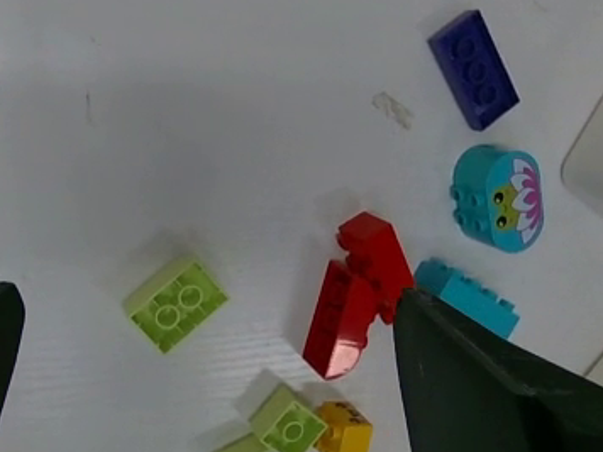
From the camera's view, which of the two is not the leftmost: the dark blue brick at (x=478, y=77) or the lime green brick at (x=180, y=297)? the dark blue brick
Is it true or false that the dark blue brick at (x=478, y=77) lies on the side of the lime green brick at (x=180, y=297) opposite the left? true
